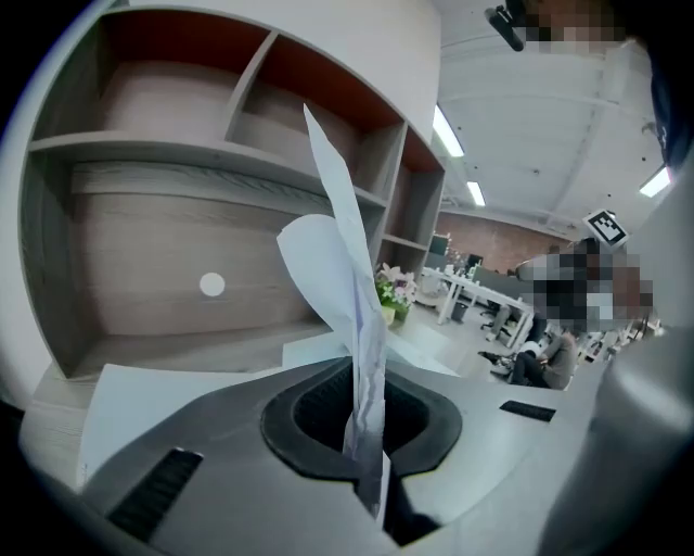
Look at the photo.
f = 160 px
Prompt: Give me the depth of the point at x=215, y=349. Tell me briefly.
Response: The depth is 0.25 m.

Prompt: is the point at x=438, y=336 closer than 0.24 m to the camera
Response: nope

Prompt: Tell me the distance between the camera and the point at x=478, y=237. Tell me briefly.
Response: It's about 4.23 m away.

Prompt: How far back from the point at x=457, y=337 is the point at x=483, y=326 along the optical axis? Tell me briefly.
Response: That's about 0.43 m.

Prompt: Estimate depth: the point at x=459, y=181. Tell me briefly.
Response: The depth is 3.22 m.

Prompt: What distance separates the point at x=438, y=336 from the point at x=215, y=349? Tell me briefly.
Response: About 0.65 m.

